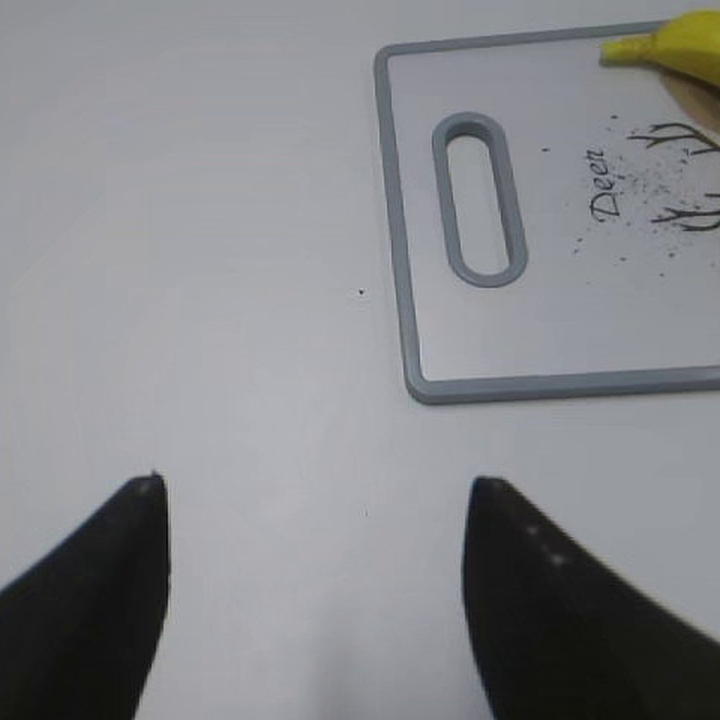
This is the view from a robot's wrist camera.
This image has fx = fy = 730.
end effector tip to the board at column 396, row 225 distance (inches): 11.7
